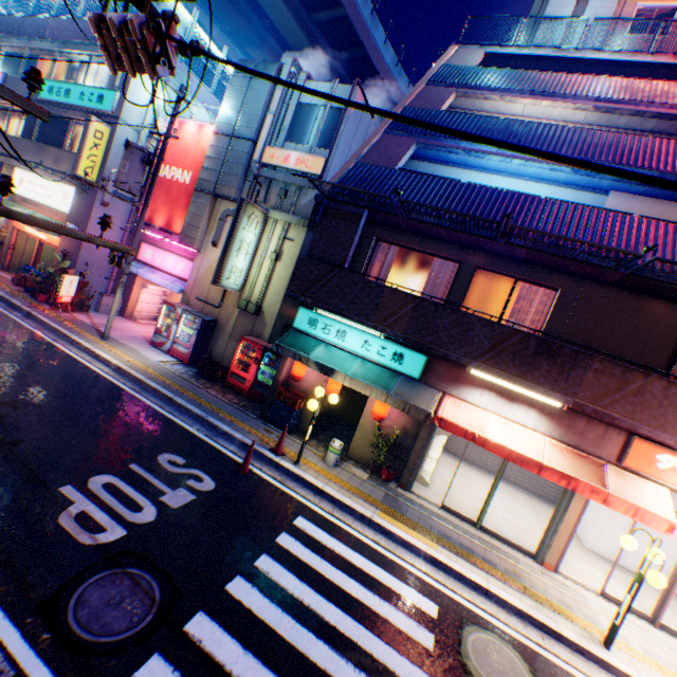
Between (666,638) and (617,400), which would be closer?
(617,400)

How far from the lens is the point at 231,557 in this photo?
5.79 metres

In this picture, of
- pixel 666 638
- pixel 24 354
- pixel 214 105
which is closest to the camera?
pixel 666 638

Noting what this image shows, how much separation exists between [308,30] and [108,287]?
83.2 ft

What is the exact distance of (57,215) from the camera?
1692cm

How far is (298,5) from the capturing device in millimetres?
25094

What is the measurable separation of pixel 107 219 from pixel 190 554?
520 cm

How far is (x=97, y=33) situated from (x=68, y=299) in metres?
14.7

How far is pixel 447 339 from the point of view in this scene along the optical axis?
8.42 meters

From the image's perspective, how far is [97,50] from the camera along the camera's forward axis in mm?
15555

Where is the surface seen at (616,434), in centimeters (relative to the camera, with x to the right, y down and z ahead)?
(656, 226, 800)

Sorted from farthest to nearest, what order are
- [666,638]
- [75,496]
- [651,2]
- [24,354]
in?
[651,2], [24,354], [666,638], [75,496]

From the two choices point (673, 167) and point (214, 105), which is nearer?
point (673, 167)

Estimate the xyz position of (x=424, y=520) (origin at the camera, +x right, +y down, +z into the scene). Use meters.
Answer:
(2.25, 4.77, 8.84)

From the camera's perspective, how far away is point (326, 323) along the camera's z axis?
10.7 m

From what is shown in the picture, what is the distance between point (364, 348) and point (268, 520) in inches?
206

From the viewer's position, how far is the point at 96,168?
49.1 ft

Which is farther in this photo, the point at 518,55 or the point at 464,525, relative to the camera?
the point at 518,55

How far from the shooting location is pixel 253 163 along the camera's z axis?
13.9 m

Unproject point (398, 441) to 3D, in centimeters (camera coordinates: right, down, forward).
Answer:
(186, 320, 1051)

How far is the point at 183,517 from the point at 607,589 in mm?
10734

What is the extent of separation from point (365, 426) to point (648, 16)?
769 inches

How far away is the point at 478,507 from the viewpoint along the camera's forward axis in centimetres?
1088
